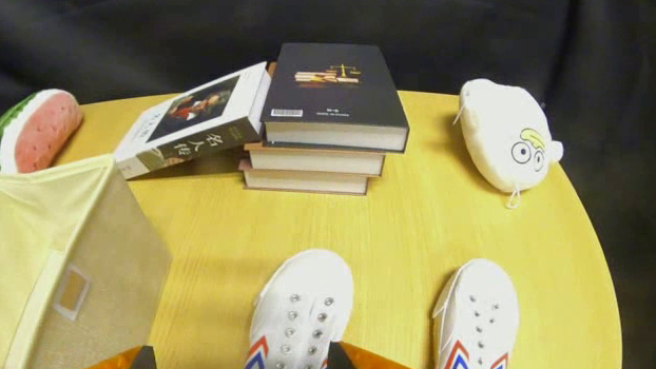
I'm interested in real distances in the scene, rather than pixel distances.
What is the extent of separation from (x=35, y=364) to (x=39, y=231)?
0.883 feet

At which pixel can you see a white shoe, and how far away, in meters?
(289, 352), 0.265 meters

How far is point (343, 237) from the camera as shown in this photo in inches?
16.32

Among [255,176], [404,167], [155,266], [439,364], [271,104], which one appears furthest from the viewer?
[404,167]

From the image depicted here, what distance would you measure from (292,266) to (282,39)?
61.0 cm

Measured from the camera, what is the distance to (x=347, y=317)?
0.995 feet

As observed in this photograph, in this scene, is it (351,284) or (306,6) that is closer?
(351,284)

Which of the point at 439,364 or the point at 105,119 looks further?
the point at 105,119

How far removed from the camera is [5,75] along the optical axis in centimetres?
61.4

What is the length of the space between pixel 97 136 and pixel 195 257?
0.449 m

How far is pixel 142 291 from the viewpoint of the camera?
0.298m

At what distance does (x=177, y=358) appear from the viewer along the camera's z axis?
0.937ft

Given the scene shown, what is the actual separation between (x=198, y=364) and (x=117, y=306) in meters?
0.110

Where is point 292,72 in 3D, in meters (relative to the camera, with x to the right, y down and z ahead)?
(-0.045, -0.194, 0.494)

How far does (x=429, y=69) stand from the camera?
31.39 inches

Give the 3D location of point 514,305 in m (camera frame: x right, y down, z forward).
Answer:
(0.203, 0.133, 0.304)

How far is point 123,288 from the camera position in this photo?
262 mm

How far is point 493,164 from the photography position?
0.450 meters
